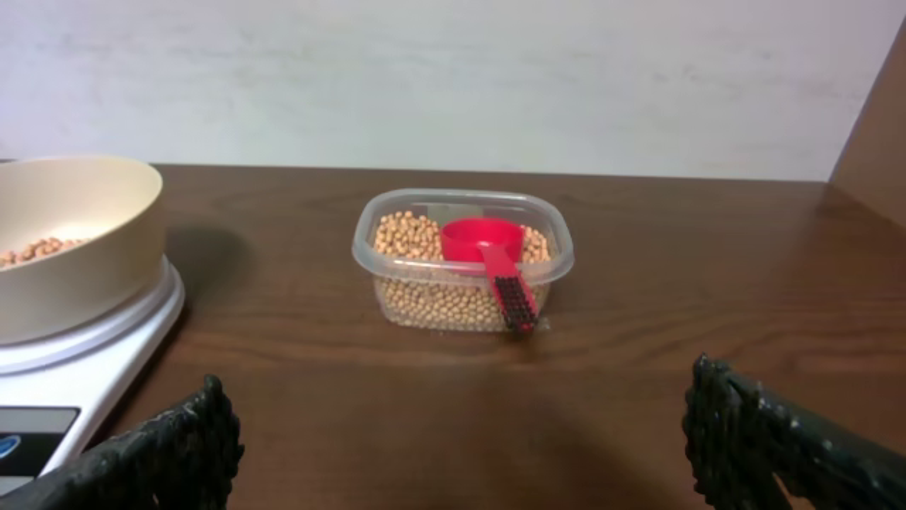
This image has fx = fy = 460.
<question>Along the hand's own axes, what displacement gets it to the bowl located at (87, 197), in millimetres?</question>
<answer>286 mm to the left, 38 mm down, 270 mm forward</answer>
